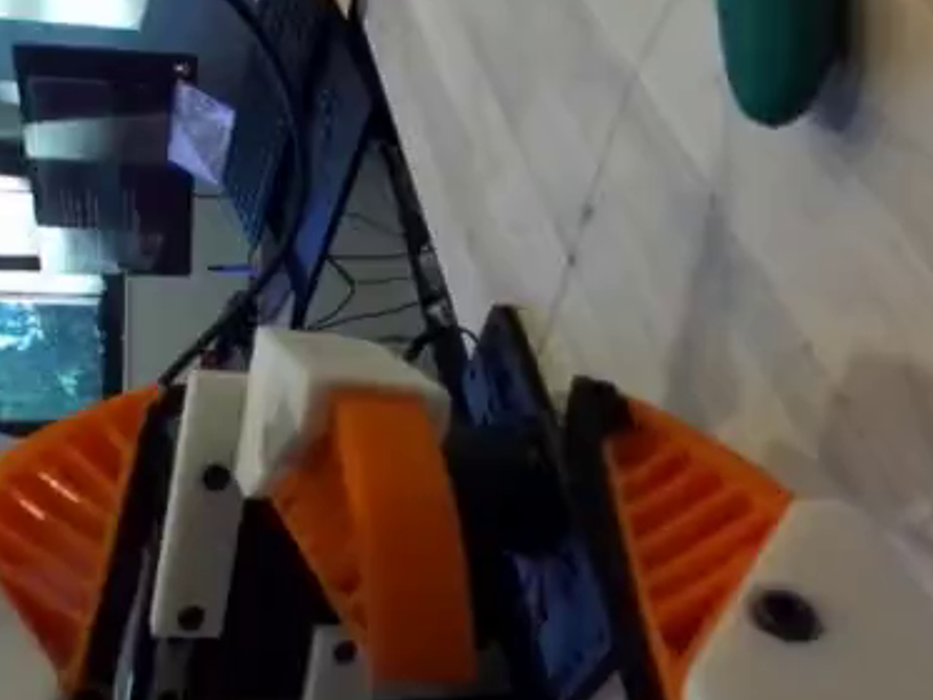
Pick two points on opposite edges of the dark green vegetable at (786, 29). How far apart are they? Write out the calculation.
True size ≈ 3.8 cm
Endpoints: (719, 29), (854, 29)
Apparent size = 854 - 719 = 135 px
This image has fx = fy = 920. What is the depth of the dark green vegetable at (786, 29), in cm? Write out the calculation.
Depth = focal length × true size / apparent size = 920 × 3.8 / 135 = 25.9 cm
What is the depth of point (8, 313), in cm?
317.6
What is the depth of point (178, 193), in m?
1.886
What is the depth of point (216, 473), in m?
0.235
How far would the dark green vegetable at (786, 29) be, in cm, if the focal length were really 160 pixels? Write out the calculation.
Depth = focal length × true size / apparent size = 160 × 3.8 / 135 = 4.5 cm
